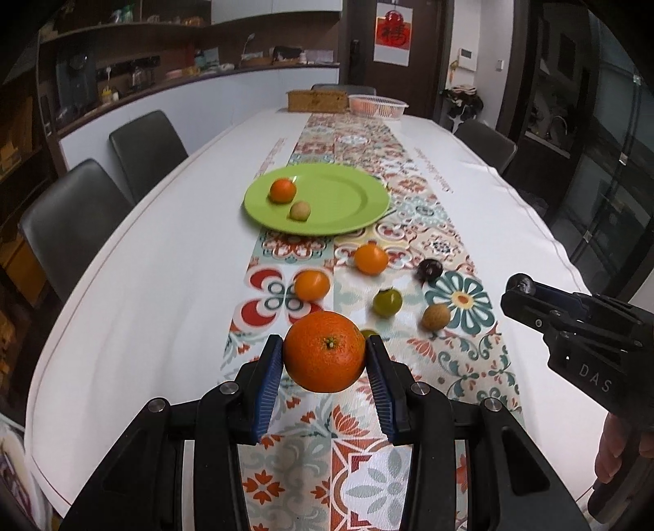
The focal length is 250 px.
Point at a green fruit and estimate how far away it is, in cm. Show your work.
Pixel: (386, 302)
Endpoints: (377, 315), (396, 289)
Size in the image = sqrt((396 - 377)^2 + (315 - 289)^2) = 32 px
True size: about 3.1 cm
Distance from the camera = focal length * true size / size in the image = 250 * 3.1 / 32 = 24.2 cm
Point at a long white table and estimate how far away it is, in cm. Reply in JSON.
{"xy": [142, 286], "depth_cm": 25.9}
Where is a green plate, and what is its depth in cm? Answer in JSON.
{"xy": [346, 196], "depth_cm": 38.6}
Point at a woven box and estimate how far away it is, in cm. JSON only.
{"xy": [317, 101], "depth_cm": 87.4}
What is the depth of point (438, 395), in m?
0.07
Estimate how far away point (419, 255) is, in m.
0.30
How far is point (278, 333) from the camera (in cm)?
22.8
